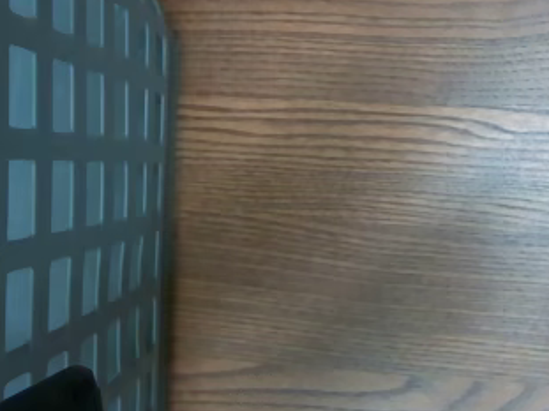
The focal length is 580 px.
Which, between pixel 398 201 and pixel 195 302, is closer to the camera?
pixel 398 201

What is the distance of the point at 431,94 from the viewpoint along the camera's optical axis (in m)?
0.329

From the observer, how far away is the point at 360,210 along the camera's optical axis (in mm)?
346

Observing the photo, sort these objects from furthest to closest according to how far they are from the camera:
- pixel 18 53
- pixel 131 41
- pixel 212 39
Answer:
pixel 212 39 → pixel 131 41 → pixel 18 53

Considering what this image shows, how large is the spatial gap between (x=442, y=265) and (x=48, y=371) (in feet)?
0.682

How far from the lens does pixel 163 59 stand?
35.1cm

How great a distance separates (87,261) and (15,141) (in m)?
0.073

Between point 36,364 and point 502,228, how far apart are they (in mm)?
241

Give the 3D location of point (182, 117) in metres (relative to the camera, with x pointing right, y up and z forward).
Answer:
(-0.055, 0.055, 0.376)

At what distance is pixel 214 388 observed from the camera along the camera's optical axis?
1.252 ft

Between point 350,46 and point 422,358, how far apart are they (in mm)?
194

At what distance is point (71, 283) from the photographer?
0.264 m

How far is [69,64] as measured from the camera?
0.255 meters

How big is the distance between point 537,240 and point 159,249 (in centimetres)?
22.5

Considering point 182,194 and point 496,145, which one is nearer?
point 496,145

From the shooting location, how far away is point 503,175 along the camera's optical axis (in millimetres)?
320

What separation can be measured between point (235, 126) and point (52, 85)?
0.138m

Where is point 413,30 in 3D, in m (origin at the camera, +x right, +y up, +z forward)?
(0.082, 0.104, 0.330)

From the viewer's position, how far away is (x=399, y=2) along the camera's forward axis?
0.331 meters

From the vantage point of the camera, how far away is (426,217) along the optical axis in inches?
13.17

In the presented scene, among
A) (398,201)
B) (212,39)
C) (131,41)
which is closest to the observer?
(131,41)

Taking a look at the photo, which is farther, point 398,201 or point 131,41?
point 398,201

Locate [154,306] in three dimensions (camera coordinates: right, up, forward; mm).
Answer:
(-68, -59, 358)
